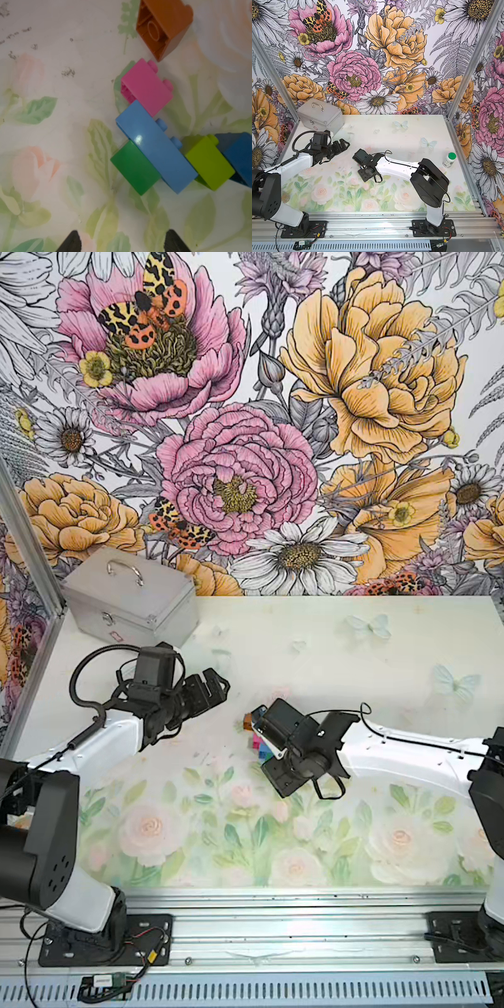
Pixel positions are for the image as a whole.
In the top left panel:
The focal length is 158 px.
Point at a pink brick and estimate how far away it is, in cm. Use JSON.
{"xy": [144, 86], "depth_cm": 11.0}
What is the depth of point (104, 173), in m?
0.14
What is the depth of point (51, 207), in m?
0.14
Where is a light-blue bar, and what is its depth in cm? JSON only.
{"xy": [155, 147], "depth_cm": 11.3}
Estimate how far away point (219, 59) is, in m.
0.14
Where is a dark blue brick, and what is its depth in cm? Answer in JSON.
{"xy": [247, 159], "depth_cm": 11.3}
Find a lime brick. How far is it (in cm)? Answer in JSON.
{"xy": [209, 160], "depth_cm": 11.3}
